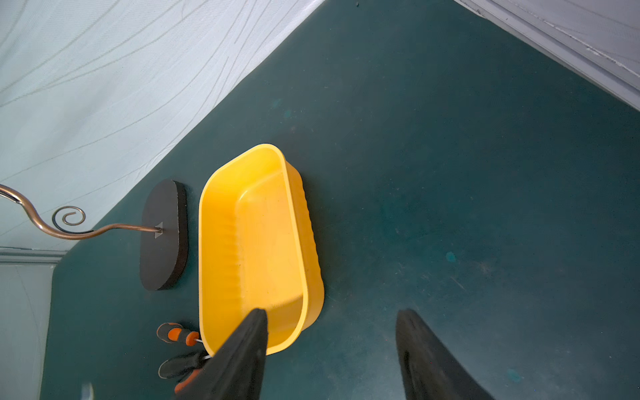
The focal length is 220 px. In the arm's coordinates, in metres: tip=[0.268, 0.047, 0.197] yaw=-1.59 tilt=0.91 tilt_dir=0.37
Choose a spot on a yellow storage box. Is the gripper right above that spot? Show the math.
Yellow storage box: at (258, 256)
Where the gripper would land: (395, 300)
Gap right in the image ≈ -0.202 m
Gap up in the image ≈ 0.054 m
Image right, in the arm's axes = (cos(yaw), sin(yaw)) = (cos(-1.59), sin(-1.59)) = (-0.019, -1.000)
Image up, in the arm's axes = (-sin(yaw), cos(yaw)) = (1.000, -0.019)
Move = gap right × image right + gap up × image up = -0.202 × (-0.019, -1.000) + 0.054 × (1.000, -0.019) = (0.058, 0.201) m
Goal = tip + move = (0.268, 0.047) + (0.058, 0.201) = (0.326, 0.248) m
Length of the move = √(0.058² + 0.201²) = 0.209 m
Lined up (within 0.02 m)? 0.209 ≥ 0.02, so no
